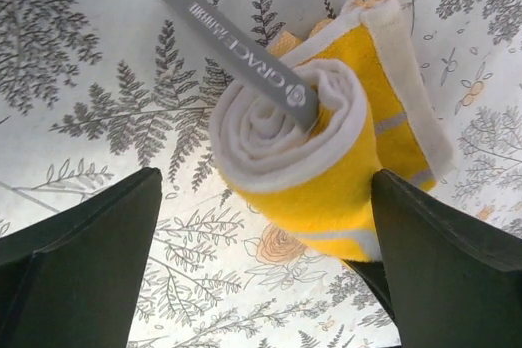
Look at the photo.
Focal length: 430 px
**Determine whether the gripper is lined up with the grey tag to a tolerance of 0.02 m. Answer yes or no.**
No

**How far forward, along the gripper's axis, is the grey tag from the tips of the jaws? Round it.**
0.02 m

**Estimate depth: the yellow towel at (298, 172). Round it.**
0.13 m

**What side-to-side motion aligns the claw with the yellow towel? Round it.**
0.01 m to the right

